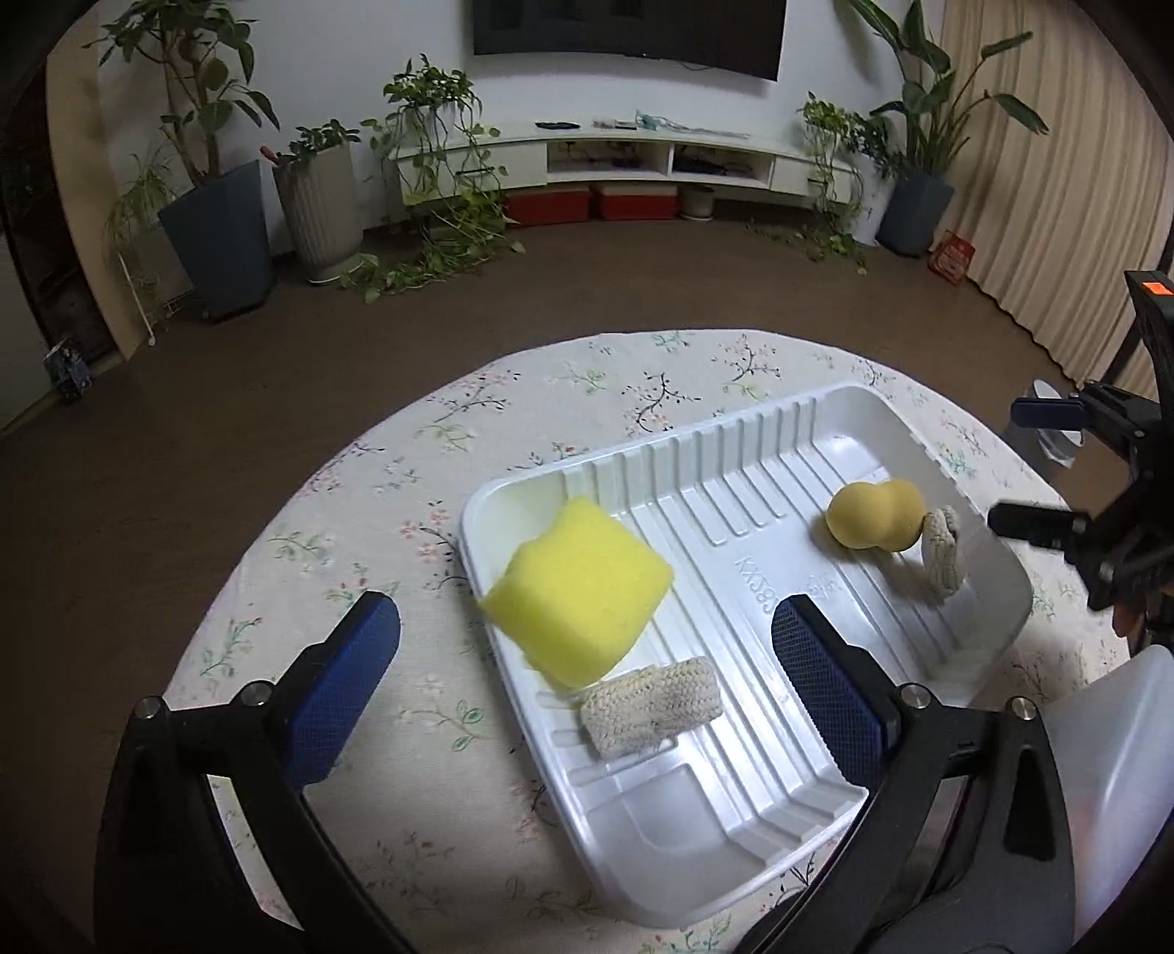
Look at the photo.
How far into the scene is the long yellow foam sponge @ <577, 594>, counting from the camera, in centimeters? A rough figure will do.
approximately 15 cm

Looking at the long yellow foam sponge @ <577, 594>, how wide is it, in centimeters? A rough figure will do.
approximately 5 cm

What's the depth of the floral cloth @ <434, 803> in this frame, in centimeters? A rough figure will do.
approximately 13 cm

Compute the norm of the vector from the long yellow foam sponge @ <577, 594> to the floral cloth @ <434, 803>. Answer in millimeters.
approximately 105 mm

